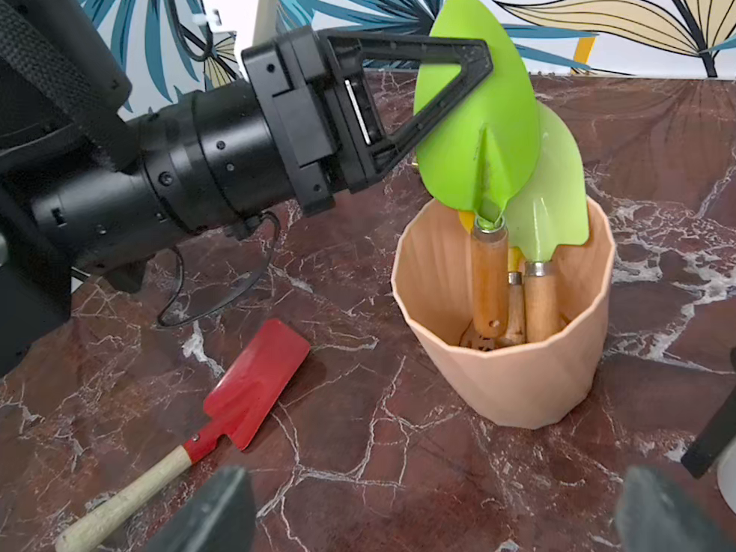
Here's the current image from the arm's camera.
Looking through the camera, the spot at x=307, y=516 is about 39 centimetres away.
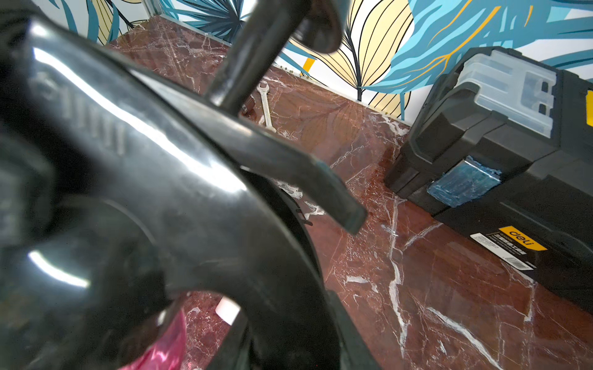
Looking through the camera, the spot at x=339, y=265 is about 33 centimetres away.
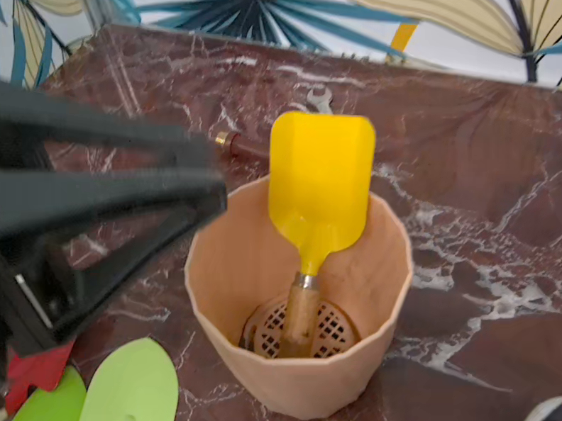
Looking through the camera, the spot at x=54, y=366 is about 38 centimetres away.
